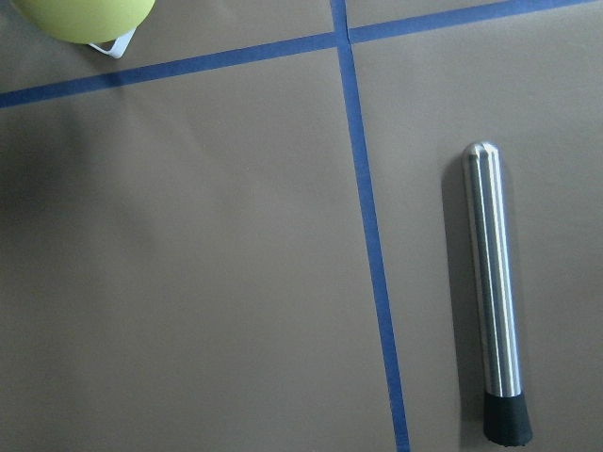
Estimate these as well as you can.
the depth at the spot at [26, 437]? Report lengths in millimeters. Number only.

338

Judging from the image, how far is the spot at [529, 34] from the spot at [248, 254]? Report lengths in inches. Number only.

9.5

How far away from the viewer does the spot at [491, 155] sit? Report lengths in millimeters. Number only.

284

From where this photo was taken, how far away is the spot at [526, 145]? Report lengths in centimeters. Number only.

30.0

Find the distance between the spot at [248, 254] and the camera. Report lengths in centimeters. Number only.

31.6

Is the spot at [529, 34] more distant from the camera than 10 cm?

yes

